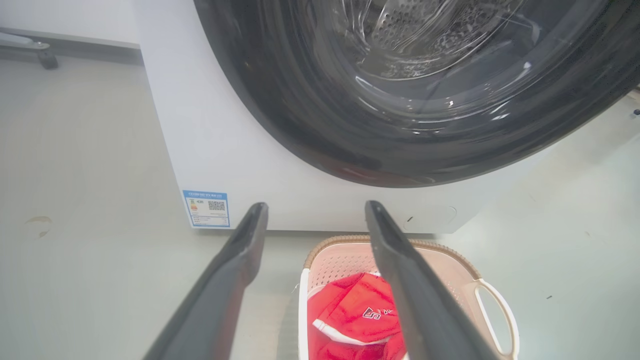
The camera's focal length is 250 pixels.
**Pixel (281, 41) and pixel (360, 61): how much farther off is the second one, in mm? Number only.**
44

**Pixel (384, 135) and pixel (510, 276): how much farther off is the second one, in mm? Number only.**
309

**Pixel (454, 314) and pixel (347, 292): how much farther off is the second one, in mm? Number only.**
360

